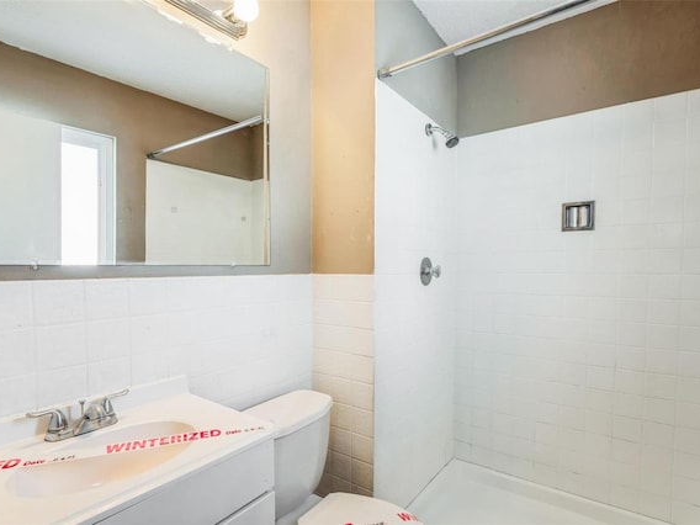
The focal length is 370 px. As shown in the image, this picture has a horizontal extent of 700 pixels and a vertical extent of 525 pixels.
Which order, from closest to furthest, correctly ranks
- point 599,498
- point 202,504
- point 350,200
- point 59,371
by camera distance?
point 202,504 → point 59,371 → point 350,200 → point 599,498

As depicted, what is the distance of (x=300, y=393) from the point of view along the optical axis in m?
1.53

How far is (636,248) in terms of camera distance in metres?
1.77

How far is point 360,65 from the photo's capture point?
156 cm

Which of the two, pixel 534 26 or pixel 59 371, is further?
pixel 534 26

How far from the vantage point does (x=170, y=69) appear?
48.2 inches

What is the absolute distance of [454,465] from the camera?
2206 millimetres

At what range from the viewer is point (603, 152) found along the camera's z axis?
1845mm

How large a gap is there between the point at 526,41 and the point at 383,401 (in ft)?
6.63

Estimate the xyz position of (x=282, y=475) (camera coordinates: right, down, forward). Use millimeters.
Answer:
(-222, 698, 1223)

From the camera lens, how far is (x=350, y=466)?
1580mm

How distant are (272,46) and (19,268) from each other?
121 centimetres

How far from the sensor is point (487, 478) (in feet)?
6.95

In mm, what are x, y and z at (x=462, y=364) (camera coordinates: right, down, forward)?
(667, 603, 2240)

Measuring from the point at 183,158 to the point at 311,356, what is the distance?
0.99 meters

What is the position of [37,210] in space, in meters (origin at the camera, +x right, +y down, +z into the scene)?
(-0.79, -0.13, 0.92)

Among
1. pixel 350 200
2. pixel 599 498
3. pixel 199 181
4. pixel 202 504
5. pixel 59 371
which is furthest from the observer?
pixel 599 498

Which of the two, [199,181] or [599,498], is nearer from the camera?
[199,181]

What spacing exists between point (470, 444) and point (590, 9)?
2.39m

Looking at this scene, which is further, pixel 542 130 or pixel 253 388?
pixel 542 130

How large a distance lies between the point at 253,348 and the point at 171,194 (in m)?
0.64

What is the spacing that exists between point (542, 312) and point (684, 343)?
1.83 ft

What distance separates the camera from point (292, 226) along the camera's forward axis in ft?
5.31
